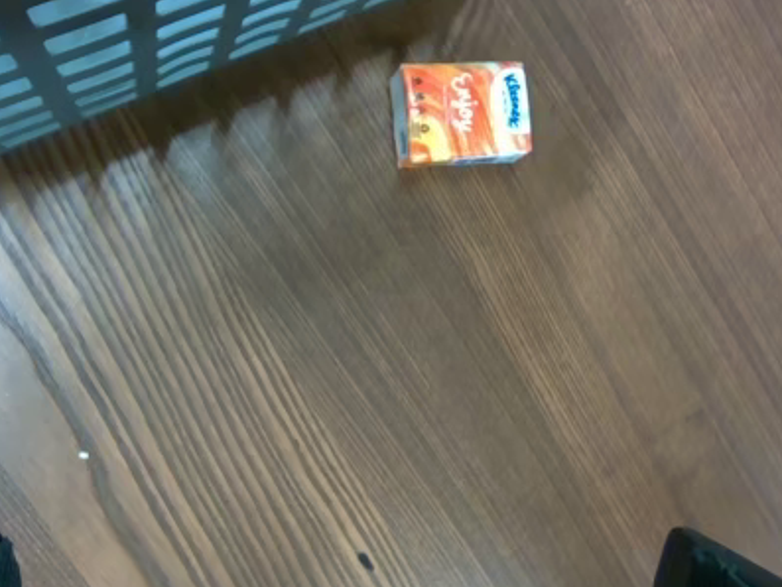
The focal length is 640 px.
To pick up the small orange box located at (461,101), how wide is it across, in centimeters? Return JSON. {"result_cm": 5.3}
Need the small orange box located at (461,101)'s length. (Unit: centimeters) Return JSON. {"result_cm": 7.7}
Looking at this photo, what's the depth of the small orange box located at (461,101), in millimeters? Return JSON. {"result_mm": 346}
